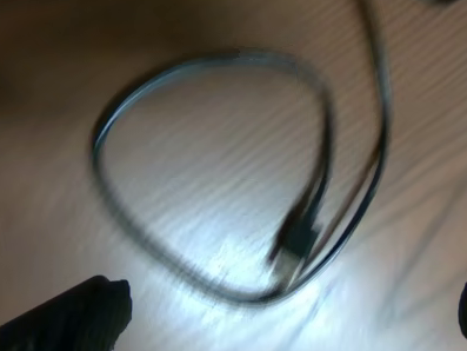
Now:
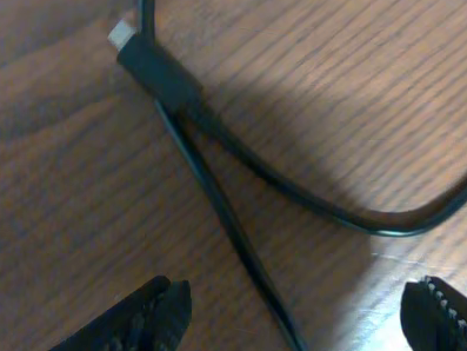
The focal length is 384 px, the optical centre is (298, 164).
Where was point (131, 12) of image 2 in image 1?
out of view
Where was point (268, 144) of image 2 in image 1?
out of view
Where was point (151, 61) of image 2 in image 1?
out of view
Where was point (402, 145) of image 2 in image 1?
out of view
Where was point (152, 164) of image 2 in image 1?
out of view
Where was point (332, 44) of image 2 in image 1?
out of view
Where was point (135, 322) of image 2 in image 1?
on the gripper
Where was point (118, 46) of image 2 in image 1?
out of view
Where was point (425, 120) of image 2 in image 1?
out of view
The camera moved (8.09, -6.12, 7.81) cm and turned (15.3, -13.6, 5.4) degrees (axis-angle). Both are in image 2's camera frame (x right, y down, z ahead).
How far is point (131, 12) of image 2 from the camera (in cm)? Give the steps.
Match in image 1: out of view, so can't triangulate
Estimated depth ≈ 11.1 cm
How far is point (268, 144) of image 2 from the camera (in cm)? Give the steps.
Match in image 1: out of view, so can't triangulate
Estimated depth ≈ 11.4 cm
